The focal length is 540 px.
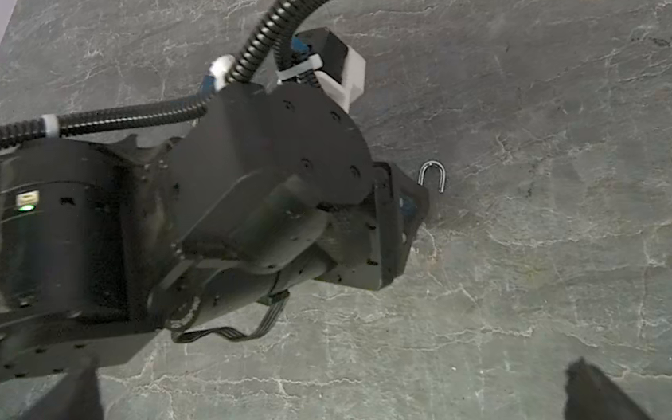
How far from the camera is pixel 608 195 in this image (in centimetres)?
38.1

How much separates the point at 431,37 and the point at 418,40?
1.2 cm

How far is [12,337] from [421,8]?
39.4 cm

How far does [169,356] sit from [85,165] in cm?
31.1

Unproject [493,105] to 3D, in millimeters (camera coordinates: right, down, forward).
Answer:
(127, -80, 426)

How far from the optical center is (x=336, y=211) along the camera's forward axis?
0.733ft

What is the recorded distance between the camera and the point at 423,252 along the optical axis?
1.411ft

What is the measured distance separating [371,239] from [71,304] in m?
0.16

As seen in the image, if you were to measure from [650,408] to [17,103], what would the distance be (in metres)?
0.75

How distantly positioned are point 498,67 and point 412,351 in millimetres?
218

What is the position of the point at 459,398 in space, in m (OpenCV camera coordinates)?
(0.085, 0.115, 0.401)

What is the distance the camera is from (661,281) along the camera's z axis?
1.183ft

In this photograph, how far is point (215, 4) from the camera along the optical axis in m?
0.59

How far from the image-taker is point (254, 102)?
0.702 ft

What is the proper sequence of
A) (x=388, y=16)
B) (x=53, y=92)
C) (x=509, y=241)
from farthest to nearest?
(x=53, y=92)
(x=388, y=16)
(x=509, y=241)

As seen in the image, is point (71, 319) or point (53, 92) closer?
point (71, 319)

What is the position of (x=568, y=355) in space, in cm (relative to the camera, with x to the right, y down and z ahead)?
(15.1, 8.4, 37.6)

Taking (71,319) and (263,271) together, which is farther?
(263,271)

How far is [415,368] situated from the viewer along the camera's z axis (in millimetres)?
417

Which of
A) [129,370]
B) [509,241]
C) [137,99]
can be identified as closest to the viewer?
[509,241]

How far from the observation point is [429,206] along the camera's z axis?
433 millimetres

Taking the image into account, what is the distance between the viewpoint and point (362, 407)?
0.43 metres

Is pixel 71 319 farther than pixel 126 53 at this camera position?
No
